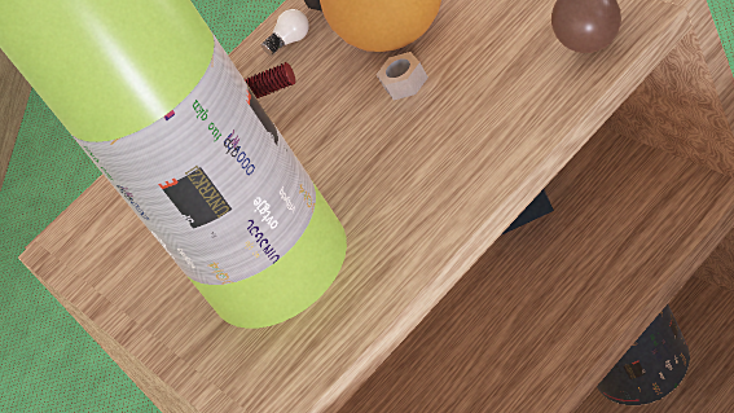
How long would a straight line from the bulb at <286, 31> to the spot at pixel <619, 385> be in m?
0.346
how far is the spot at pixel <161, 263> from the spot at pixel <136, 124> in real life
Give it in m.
0.198
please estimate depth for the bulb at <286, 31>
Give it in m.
0.912
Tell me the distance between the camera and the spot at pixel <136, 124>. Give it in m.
0.647
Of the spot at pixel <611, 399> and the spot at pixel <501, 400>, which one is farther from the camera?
spot at pixel <611, 399>
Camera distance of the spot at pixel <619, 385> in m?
0.976
